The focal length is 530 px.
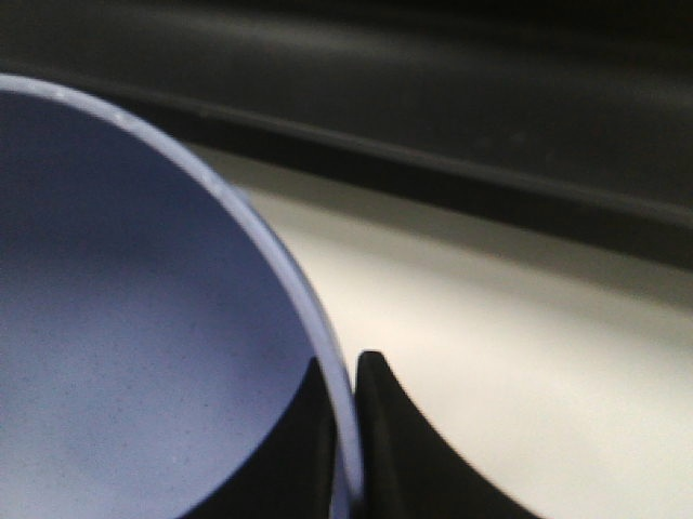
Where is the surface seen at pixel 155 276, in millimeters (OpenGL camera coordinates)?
(-53, -8, -145)

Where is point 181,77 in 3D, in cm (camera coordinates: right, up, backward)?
(-11.0, 11.1, -34.5)

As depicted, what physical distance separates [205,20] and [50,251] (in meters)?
0.257

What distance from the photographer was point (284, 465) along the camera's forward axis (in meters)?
0.073

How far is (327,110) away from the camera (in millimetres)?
319

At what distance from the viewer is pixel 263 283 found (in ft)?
0.454

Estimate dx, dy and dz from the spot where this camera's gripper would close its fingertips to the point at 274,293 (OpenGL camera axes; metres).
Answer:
(-0.021, 0.020, -0.021)

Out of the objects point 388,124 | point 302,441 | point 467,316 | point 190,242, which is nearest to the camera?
point 302,441

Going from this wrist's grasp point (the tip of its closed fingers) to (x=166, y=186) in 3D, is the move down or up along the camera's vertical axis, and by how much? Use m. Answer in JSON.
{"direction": "up", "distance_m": 0.047}

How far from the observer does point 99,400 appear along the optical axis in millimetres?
150

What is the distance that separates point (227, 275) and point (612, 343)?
0.264m

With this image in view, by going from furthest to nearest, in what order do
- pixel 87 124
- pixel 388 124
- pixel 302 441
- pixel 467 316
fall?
pixel 467 316, pixel 388 124, pixel 87 124, pixel 302 441

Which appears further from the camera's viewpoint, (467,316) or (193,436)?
(467,316)

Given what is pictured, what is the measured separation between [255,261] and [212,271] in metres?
0.013

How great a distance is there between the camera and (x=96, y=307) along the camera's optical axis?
14.8 centimetres

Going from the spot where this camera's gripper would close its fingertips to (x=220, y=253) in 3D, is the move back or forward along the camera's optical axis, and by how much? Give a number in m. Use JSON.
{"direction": "forward", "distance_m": 0.021}

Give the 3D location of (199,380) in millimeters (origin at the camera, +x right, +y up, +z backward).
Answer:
(-42, -37, -148)

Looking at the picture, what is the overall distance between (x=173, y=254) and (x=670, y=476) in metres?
0.321

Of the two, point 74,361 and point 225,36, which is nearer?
point 74,361

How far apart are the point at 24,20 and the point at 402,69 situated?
28.2 cm

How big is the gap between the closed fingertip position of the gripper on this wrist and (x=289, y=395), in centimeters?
3.0

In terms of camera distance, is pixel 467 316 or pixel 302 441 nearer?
pixel 302 441

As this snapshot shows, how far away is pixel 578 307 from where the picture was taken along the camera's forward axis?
0.323 meters

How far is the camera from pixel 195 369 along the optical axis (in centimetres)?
14.8

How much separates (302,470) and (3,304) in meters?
0.116

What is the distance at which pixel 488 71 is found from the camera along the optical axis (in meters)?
0.303

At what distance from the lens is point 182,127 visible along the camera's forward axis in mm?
324
